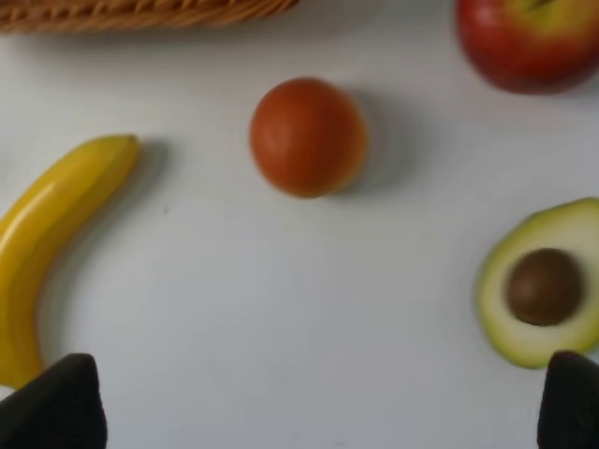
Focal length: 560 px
lateral correction for the banana	Left by 13.4 centimeters.
the banana ahead of fingertips along the tool axis	22.3 centimeters.
lateral correction for the red apple	Right.
approach-axis distance from the fingertips to the red apple	16.5 centimeters.
Vertical direction from the tool axis to the red apple in wrist view	Up.
